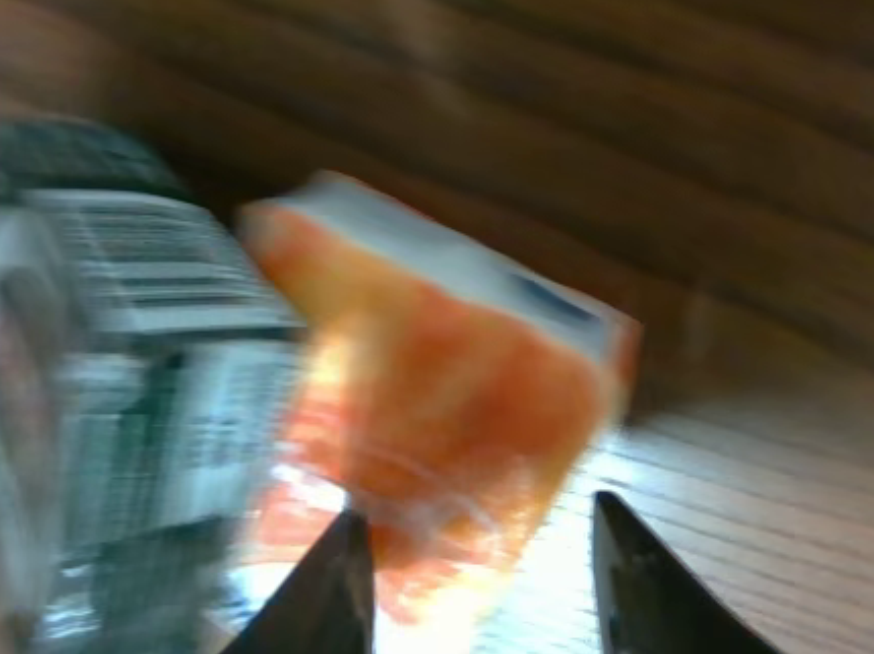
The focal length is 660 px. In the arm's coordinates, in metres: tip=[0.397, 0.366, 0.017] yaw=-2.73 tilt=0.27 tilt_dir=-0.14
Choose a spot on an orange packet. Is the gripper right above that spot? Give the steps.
Orange packet: at (438, 395)
Where the gripper would land: (462, 560)
Error right in the picture: about -0.003 m
Error up in the picture: about 0.026 m
Picture right, in the arm's axes = (cos(yaw), sin(yaw)) = (cos(-2.73), sin(-2.73)) = (-0.916, -0.400)
Picture up, in the arm's axes = (-sin(yaw), cos(yaw)) = (0.400, -0.916)
Move = error right * picture right + error up * picture up = -0.003 * (-0.916, -0.400) + 0.026 * (0.400, -0.916) = (0.013, -0.023) m
New position = tip + move = (0.397, 0.366) + (0.013, -0.023) = (0.410, 0.343) m
Distance to move = sqrt(0.013^2 + (-0.023)^2) = 0.026 m
Lined up (within 0.02 m)? 0.026 >= 0.02, so no
